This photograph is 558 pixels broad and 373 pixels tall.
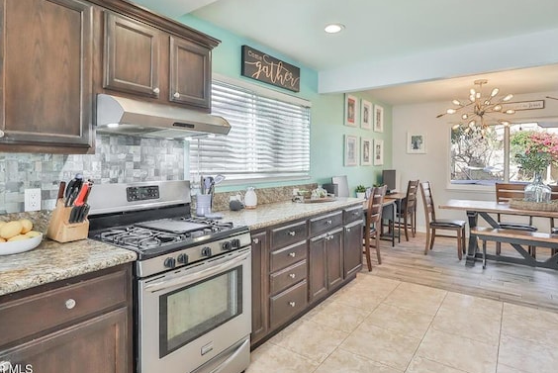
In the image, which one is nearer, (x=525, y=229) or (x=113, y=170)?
(x=113, y=170)

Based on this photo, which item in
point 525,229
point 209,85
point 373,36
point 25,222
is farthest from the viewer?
point 525,229

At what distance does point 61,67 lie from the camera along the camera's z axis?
161 centimetres

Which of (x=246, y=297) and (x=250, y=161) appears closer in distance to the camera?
(x=246, y=297)

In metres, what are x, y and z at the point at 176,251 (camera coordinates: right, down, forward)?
(-0.51, 0.32, 1.67)

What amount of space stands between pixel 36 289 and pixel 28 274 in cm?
6

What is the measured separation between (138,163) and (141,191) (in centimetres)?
20

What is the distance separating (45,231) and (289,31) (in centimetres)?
246

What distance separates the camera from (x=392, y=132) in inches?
270

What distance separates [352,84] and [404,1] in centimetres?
163

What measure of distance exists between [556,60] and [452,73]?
0.84 m

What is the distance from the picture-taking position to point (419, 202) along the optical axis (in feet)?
22.3

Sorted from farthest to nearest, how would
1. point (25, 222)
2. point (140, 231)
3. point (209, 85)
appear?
point (209, 85), point (140, 231), point (25, 222)

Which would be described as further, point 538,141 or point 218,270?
point 538,141

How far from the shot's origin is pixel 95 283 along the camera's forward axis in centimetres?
139

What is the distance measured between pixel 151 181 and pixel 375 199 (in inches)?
110

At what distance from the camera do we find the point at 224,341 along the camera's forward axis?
6.48 feet

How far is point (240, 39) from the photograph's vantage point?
3129 mm

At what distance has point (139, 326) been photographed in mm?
1536

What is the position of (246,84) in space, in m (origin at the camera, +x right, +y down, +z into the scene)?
(-0.31, -0.97, 3.17)

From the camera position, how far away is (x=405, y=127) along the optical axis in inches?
265

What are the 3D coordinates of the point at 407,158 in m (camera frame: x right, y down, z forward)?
(2.59, -0.57, 6.78)

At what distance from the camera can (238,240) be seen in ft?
6.75
